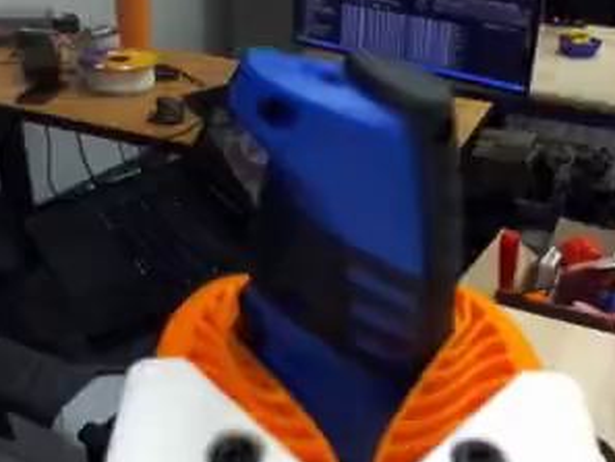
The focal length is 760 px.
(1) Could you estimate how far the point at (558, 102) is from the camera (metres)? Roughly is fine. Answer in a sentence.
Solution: It's roughly 2.1 m from the lens.
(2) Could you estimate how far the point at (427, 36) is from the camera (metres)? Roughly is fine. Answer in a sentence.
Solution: It's roughly 1.6 m from the lens.
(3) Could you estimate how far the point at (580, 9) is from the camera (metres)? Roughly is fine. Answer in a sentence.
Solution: It's roughly 3.2 m from the lens.
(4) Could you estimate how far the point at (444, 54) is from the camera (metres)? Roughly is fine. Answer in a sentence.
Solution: It's roughly 1.5 m from the lens.
